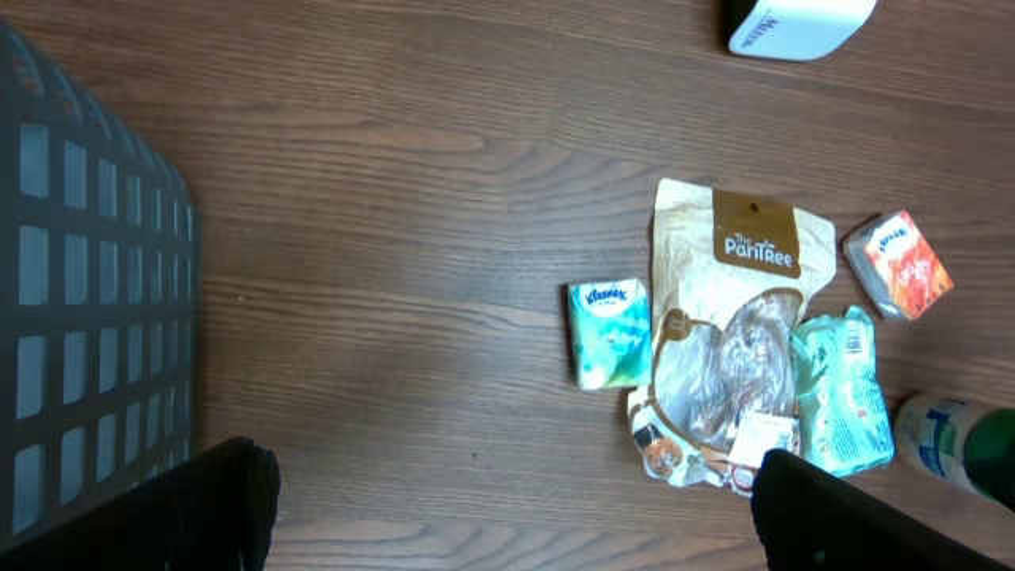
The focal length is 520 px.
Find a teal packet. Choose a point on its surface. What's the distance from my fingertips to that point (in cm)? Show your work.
Where the fingertips would meet: pixel (505, 469), depth ≈ 9.5 cm
Teal packet: pixel (847, 444), depth ≈ 38.6 cm
Forward = object depth - fingertip depth = 38.6 - 9.5 = 29.1 cm
Right of the fingertips ≈ 25.6 cm
Down from the fingertips ≈ 8.6 cm
Total distance = √(forward² + right² + down²) = √(29.1² + 25.6² + 8.6²) = 39.7 cm
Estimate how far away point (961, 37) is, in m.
0.445
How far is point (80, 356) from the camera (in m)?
0.188
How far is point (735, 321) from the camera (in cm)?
37.6
